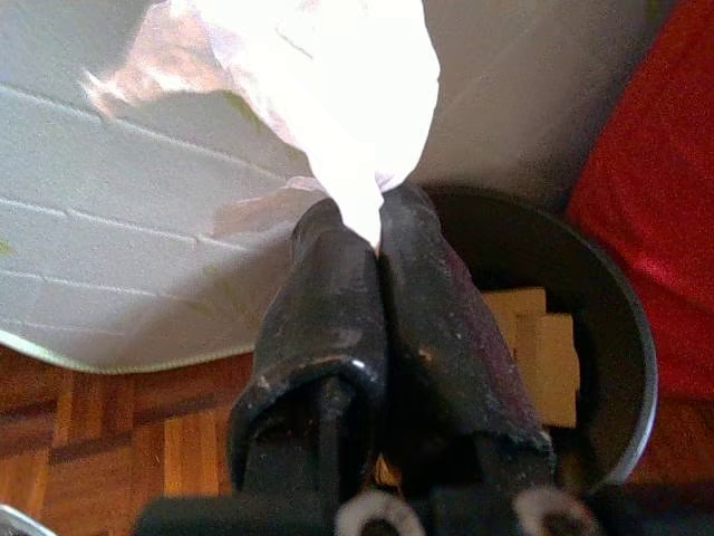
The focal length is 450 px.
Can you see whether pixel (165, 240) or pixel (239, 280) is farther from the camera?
Pixel (239, 280)
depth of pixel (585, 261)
About 38.8cm
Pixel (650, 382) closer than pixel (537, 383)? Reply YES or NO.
YES
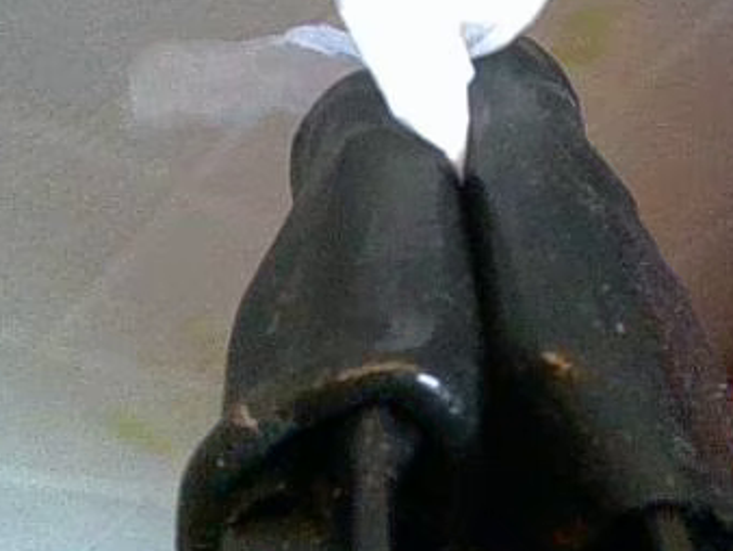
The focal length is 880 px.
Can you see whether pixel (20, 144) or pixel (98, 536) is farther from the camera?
Pixel (98, 536)
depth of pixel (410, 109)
About 7.1cm
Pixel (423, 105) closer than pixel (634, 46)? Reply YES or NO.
YES
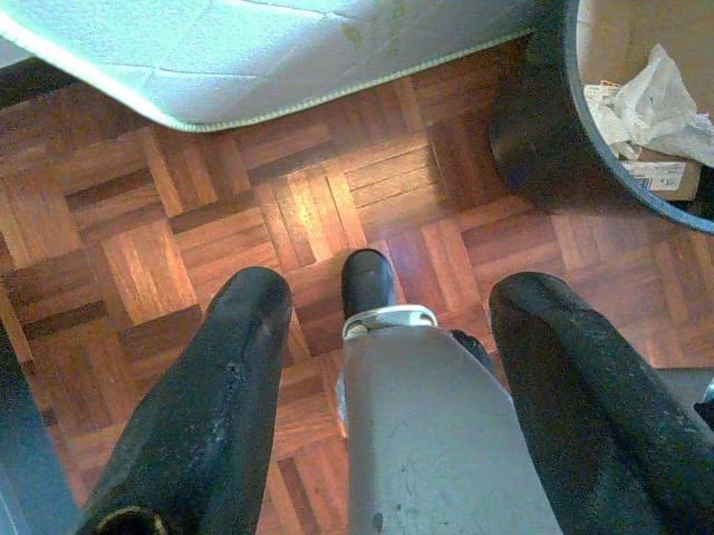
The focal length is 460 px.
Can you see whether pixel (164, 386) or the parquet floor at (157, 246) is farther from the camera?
The parquet floor at (157, 246)
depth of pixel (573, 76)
About 31.8cm
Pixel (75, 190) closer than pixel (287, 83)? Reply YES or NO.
NO
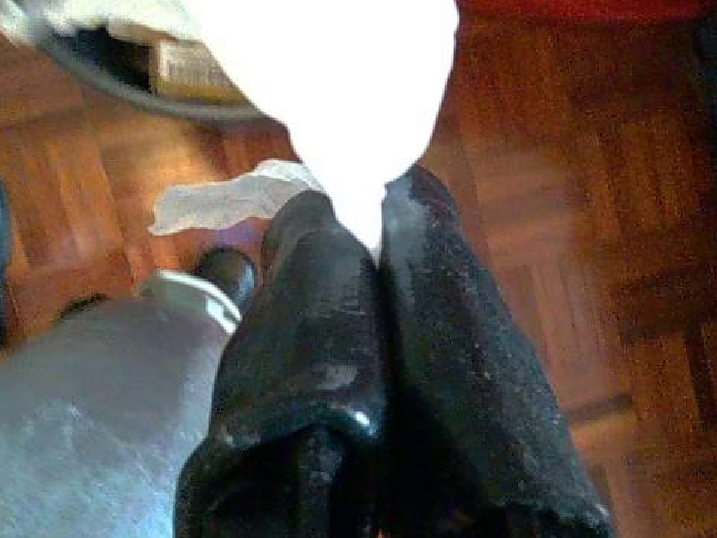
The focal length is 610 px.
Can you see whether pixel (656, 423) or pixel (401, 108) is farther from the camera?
Pixel (656, 423)
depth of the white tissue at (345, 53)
About 7.9cm
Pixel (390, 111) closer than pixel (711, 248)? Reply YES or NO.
YES
